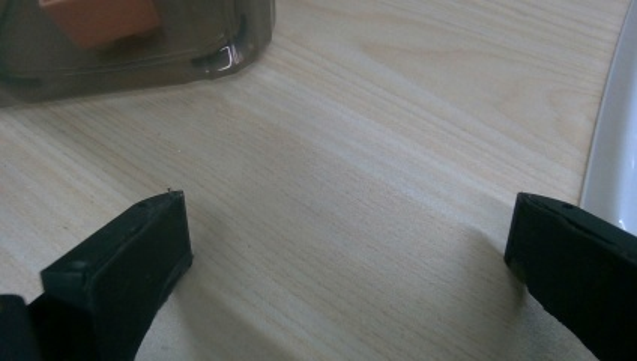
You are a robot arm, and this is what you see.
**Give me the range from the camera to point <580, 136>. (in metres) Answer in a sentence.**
Point <580, 136> has a depth from the camera of 0.118 metres.

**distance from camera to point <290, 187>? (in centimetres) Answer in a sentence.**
Along the camera's viewing axis, point <290, 187> is 10.9 centimetres out.

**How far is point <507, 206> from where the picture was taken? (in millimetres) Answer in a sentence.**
The estimated depth of point <507, 206> from the camera is 106 millimetres.

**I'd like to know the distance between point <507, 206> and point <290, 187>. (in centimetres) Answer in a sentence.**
Point <507, 206> and point <290, 187> are 7.1 centimetres apart.

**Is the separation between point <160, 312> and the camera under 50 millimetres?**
nope

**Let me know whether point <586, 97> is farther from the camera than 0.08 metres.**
yep

